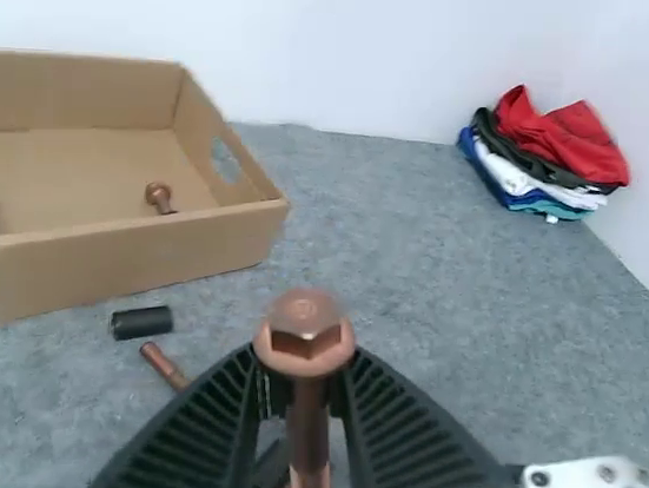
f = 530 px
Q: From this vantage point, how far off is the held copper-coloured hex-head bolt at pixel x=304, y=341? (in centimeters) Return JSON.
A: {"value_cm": 11.3}
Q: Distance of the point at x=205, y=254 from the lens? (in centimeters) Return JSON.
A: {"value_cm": 37.6}
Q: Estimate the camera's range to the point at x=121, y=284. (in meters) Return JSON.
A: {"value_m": 0.350}
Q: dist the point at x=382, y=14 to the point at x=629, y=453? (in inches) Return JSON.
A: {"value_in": 19.0}
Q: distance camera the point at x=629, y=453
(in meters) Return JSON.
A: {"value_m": 0.446}
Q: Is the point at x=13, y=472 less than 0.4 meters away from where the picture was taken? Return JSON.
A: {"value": true}
